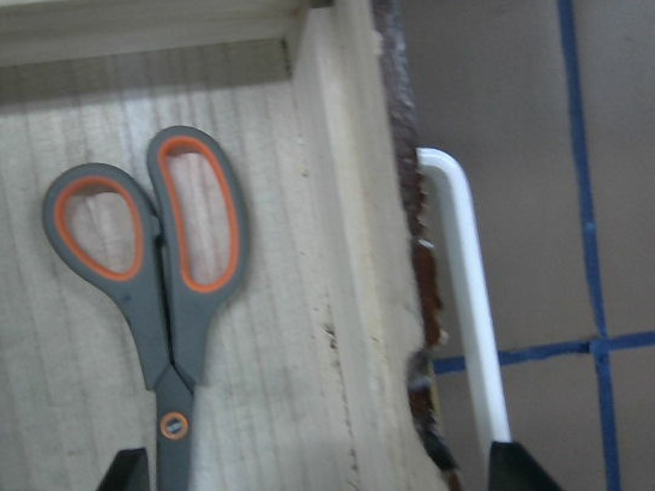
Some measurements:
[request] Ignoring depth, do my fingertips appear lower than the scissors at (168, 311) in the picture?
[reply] yes
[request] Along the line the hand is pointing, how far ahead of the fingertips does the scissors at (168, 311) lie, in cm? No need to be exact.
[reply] 7
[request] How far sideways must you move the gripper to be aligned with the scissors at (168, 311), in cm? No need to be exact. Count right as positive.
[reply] -5
